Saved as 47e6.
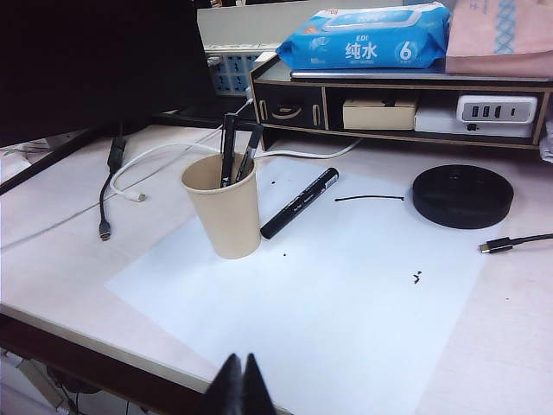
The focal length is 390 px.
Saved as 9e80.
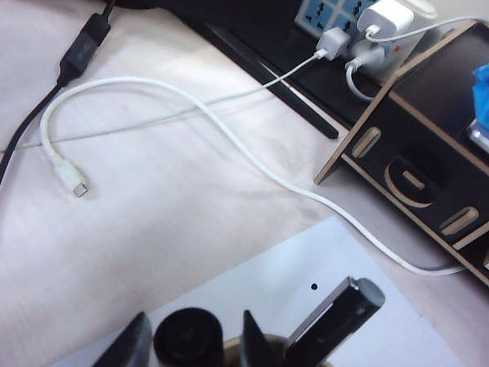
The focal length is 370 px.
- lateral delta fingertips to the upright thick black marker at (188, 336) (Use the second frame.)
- left by 0.1 in
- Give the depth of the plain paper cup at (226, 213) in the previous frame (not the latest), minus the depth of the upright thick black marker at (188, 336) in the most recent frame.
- 10.7 in
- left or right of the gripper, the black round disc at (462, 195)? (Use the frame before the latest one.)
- right
